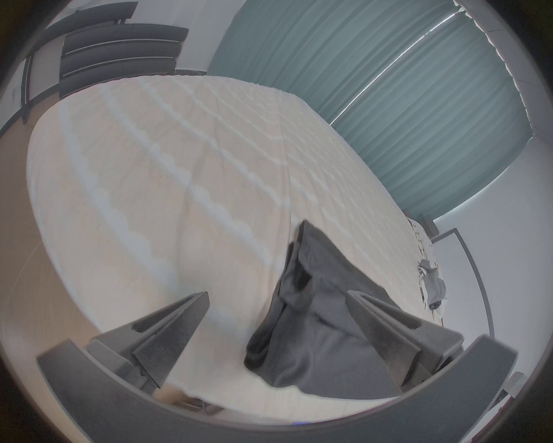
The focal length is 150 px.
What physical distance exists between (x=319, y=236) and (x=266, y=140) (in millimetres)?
219

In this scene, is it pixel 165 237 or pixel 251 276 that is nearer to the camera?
pixel 165 237

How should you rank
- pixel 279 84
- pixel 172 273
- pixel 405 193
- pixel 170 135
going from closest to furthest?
pixel 172 273 < pixel 170 135 < pixel 279 84 < pixel 405 193

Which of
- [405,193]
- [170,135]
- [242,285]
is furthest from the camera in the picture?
[405,193]

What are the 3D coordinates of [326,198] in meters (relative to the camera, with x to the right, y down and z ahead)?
(0.106, -0.048, 0.299)

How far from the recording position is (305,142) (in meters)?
0.417

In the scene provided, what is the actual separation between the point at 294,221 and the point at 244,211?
7.6 cm

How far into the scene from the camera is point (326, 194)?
1.011 feet

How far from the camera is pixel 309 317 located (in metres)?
0.133

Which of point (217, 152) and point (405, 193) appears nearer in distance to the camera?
point (217, 152)

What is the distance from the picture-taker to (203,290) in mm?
105

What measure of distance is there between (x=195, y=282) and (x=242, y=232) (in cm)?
6.5

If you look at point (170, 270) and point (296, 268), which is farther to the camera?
point (296, 268)

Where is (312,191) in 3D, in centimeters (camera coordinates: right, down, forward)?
(7.1, -5.8, 27.7)

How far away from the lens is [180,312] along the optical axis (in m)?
0.062

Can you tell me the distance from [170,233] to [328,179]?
35.1cm

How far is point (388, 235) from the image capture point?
0.471 m

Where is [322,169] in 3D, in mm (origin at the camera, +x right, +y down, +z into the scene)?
(121, -135, 366)

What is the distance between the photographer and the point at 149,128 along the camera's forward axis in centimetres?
13.6

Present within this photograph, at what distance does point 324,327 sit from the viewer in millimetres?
135

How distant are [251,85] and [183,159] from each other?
1.756 ft

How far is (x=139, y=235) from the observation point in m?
0.093

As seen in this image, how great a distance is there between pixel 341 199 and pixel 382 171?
1.481 m
